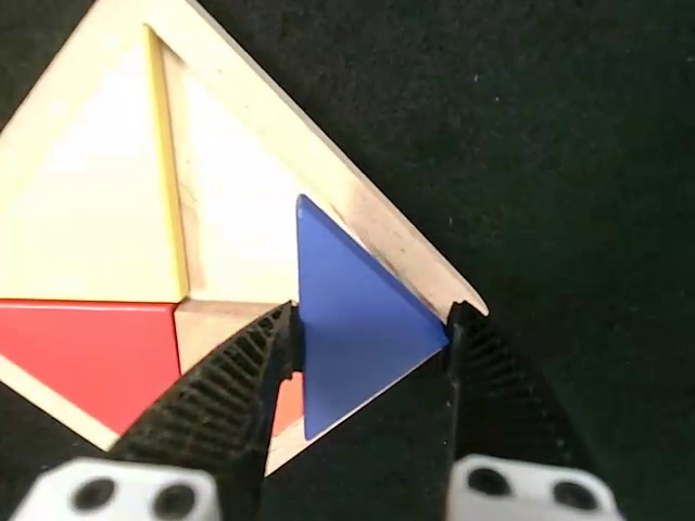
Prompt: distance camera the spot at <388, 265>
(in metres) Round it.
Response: 0.13

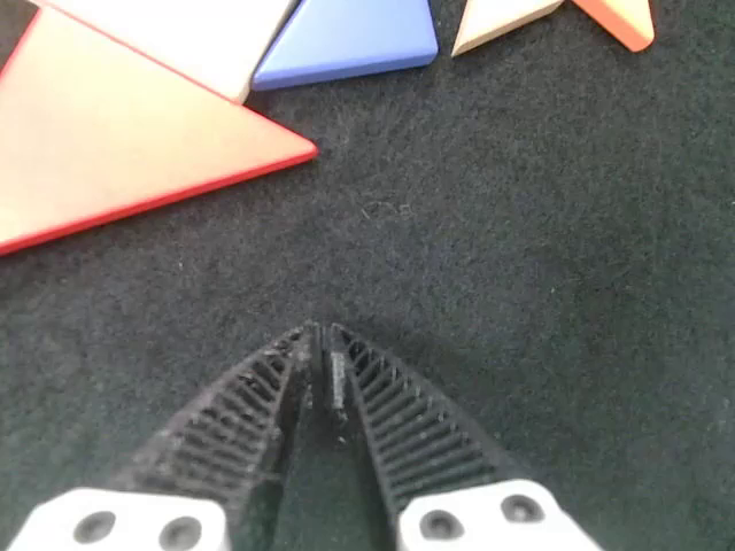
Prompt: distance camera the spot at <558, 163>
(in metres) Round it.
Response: 0.15

